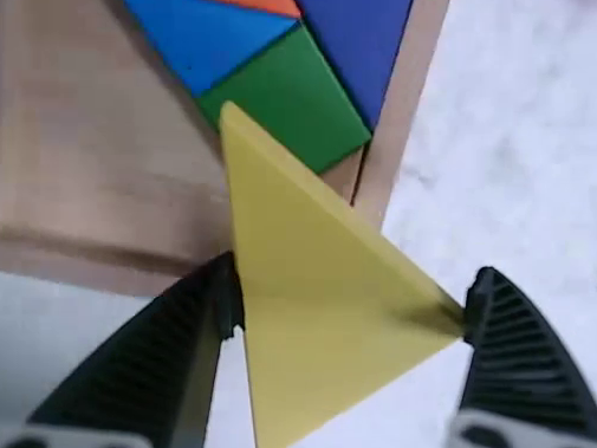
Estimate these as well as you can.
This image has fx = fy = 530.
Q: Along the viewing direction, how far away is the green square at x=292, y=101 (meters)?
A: 0.143 m
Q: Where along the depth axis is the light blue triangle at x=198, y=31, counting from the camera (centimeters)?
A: 13.7 cm
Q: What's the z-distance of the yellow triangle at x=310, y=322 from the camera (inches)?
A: 5.0 in
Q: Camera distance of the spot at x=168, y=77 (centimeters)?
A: 15.0 cm
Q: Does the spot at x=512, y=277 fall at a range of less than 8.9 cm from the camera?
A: Nope
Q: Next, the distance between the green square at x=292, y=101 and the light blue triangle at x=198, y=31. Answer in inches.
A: 1.2 in
